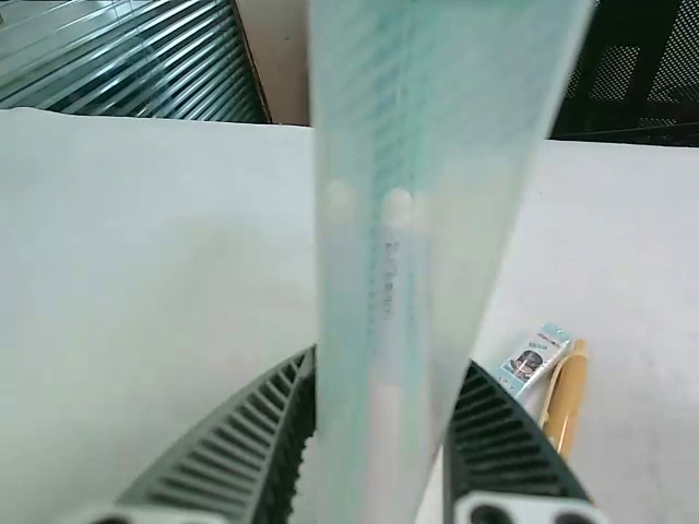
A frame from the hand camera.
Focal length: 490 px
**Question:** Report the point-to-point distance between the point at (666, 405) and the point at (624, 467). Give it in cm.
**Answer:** 4 centimeters.

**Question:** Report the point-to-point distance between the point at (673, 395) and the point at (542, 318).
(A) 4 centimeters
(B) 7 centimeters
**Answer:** (B) 7 centimeters

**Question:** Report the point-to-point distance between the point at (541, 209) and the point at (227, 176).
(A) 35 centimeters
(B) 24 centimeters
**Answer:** (B) 24 centimeters

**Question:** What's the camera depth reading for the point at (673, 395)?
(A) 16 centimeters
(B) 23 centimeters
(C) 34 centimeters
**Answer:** (B) 23 centimeters

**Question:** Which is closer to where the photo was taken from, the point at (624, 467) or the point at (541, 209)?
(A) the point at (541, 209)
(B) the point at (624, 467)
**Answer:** (B) the point at (624, 467)

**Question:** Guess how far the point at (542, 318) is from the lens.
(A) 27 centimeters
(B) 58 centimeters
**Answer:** (A) 27 centimeters

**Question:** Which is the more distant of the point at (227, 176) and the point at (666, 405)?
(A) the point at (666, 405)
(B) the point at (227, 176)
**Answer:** (B) the point at (227, 176)

